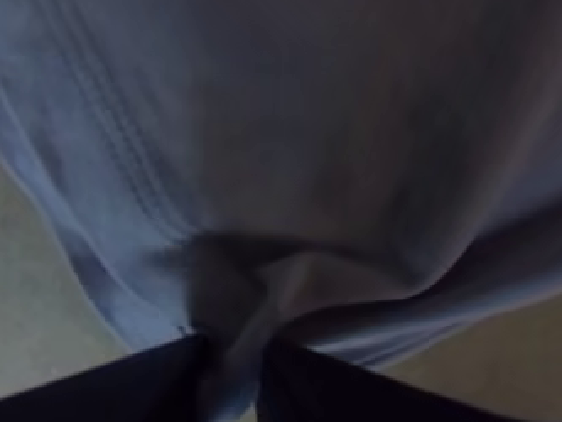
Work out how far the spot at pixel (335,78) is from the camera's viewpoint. 4.0in.
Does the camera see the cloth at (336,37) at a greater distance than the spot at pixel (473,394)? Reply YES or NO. NO.
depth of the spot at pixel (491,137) 4.2in.
